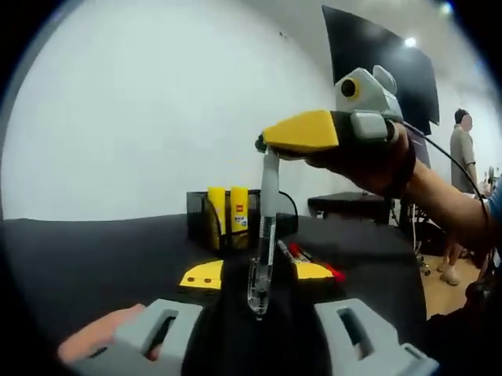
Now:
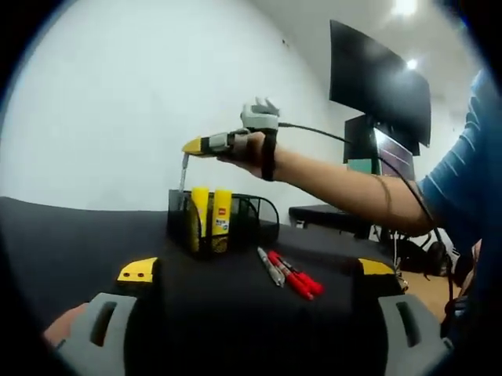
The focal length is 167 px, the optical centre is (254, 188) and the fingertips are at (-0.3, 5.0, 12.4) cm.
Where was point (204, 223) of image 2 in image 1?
[223, 221]
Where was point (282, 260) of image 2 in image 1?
[303, 251]
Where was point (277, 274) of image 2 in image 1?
[297, 266]
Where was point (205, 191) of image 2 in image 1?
[222, 190]
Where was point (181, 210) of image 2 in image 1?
[200, 211]
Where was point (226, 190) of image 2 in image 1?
[241, 187]
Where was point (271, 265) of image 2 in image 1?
[291, 257]
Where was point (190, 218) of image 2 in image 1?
[209, 217]
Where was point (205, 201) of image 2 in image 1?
[223, 200]
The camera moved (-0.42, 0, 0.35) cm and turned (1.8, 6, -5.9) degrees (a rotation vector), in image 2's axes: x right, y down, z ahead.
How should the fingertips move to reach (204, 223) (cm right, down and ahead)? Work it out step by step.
In image 1: (223, 221)
Lens distortion: small
With the camera's turn undone = (223, 221) rotated by (-1.8, -6, 5.9) degrees = (201, 223)
Parallax in x = 201 - 204 = -3 px, too small to triangulate
Estimated depth ~ 26.5 cm
Right of the camera ~ -8.4 cm
Down from the camera ~ 5.9 cm
Offset = (right, down, depth) - fingertips = (-8.4, 5.9, 26.5) - (-0.3, 5.0, 12.4) = (-8.1, 0.9, 14.1) cm
Would closing now pinch that exact spot? no
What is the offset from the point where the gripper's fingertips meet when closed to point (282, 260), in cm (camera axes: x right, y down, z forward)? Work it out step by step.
In image 1: (303, 251)
Lens distortion: small
With the camera's turn undone = (303, 251) rotated by (-1.8, -6, 5.9) degrees = (278, 259)
Parallax in x = 278 - 282 = -4 px, too small to triangulate
Estimated depth ~ 25.1 cm
Right of the camera ~ 4.6 cm
Down from the camera ~ 11.7 cm
Offset = (right, down, depth) - fingertips = (4.6, 11.7, 25.1) - (-0.3, 5.0, 12.4) = (4.9, 6.7, 12.7) cm
Would closing now pinch that exact spot? no
